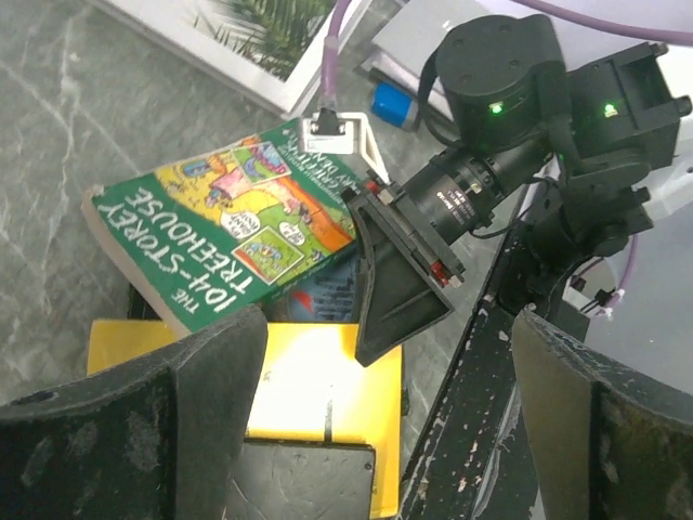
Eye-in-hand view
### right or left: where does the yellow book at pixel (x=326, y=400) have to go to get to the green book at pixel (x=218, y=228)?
left

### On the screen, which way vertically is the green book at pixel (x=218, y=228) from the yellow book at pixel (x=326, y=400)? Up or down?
up

